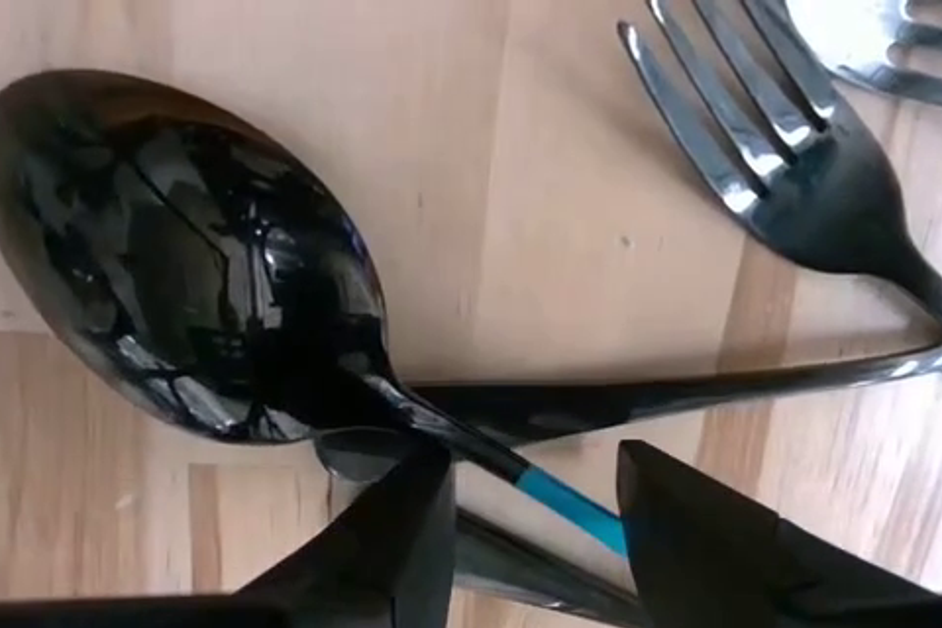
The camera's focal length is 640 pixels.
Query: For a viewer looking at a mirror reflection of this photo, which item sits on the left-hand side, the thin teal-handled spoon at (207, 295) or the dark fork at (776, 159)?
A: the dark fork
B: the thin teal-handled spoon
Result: A: the dark fork
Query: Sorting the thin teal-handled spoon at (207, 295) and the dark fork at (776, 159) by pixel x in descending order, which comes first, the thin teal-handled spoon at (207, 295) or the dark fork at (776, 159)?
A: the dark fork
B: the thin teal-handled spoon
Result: A: the dark fork
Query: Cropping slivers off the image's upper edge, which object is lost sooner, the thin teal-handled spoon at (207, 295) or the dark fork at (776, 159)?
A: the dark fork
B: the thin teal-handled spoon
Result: A: the dark fork
